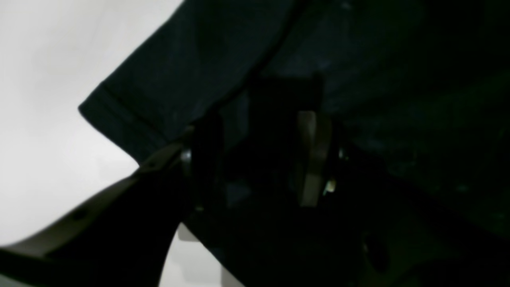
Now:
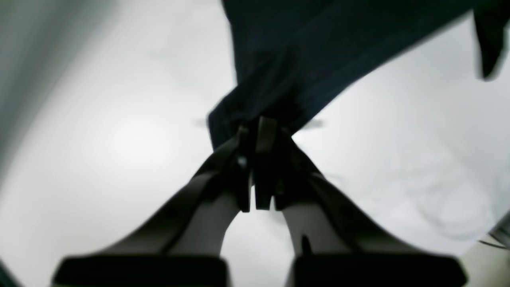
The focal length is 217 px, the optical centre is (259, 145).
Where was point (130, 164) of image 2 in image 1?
out of view
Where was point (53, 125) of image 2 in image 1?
out of view
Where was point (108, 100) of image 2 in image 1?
out of view
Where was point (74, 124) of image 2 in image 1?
out of view
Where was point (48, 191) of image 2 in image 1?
out of view
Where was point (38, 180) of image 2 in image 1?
out of view
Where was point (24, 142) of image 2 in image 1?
out of view
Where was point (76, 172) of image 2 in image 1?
out of view
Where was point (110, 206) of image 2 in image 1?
out of view
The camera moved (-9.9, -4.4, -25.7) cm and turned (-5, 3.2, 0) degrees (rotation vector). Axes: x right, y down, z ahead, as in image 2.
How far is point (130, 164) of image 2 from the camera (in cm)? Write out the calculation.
In image 1: out of view, so can't triangulate
Depth by eye ≈ 36.1 cm
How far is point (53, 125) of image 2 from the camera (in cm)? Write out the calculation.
In image 1: out of view, so can't triangulate
Depth by eye ≈ 35.7 cm
